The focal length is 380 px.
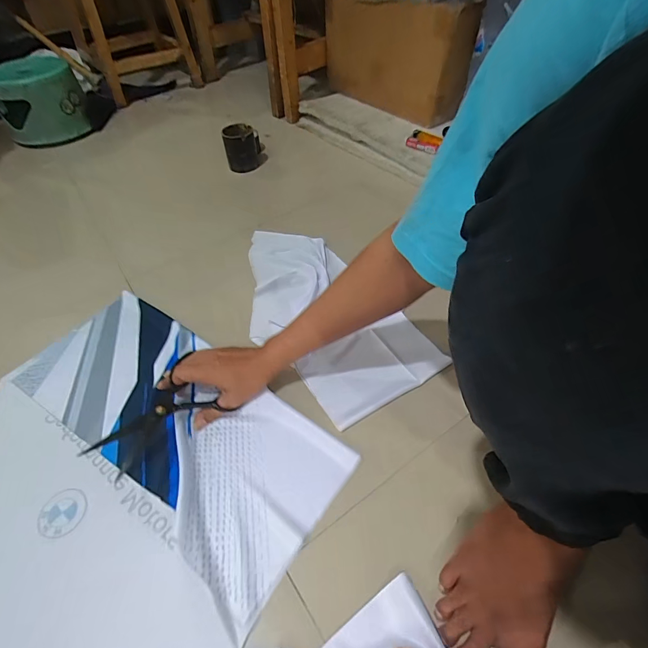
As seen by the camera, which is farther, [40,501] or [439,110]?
[439,110]

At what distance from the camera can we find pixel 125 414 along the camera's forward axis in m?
0.568

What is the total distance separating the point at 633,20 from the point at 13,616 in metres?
0.684

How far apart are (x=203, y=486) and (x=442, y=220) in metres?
0.433

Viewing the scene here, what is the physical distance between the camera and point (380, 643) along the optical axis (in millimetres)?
388

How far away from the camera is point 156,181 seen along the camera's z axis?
102.0 centimetres

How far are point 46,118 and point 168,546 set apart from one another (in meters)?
1.160

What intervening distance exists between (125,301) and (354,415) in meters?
0.463

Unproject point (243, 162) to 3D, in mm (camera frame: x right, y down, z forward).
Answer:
(-211, -422, 991)

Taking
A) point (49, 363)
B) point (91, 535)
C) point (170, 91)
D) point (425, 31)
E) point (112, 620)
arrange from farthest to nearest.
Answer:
point (170, 91) → point (425, 31) → point (49, 363) → point (91, 535) → point (112, 620)

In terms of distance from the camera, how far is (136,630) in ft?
1.318

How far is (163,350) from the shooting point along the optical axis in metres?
0.635

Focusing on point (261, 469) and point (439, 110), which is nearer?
point (261, 469)

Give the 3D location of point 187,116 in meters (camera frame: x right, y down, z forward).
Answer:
(-0.429, -0.652, 1.189)

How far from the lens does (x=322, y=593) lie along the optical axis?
1.401 feet

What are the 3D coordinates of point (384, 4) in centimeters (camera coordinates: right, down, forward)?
(14.3, -75.4, 89.3)

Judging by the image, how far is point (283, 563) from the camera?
441 mm

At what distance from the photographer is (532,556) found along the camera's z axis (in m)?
0.387

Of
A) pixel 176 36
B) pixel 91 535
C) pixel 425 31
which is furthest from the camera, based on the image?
pixel 176 36

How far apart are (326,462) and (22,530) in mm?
387

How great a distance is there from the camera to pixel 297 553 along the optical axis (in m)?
0.448

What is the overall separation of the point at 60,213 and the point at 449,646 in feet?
3.845

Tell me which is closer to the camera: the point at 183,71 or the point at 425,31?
the point at 425,31
